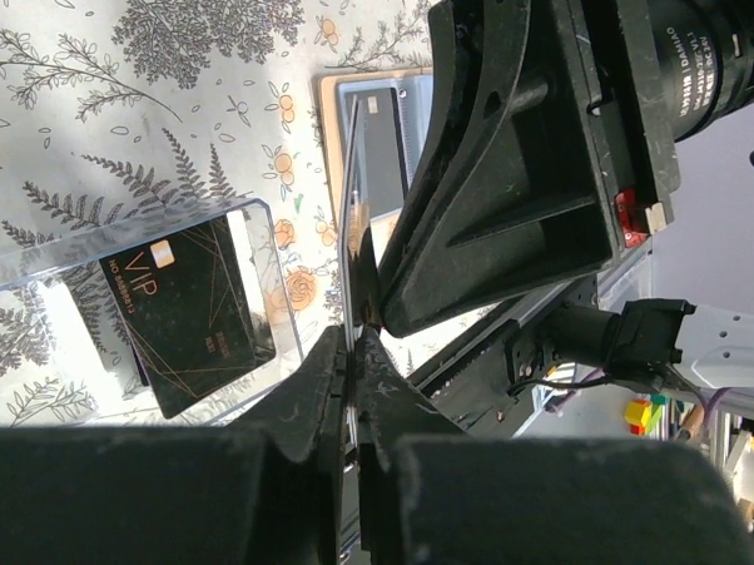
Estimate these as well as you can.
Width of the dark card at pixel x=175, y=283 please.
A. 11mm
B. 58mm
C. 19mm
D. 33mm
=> B. 58mm
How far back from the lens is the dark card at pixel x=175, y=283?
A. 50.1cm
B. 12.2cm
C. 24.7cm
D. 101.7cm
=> C. 24.7cm
